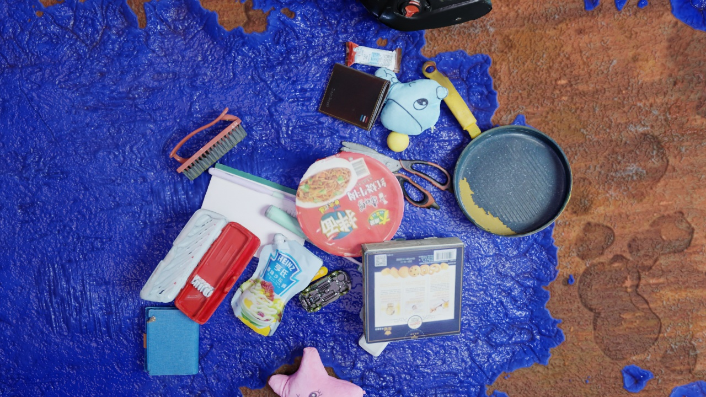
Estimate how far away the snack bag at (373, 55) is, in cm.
92.3
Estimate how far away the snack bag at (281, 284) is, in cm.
95.2
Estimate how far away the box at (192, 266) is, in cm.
93.5
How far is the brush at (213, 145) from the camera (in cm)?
93.5
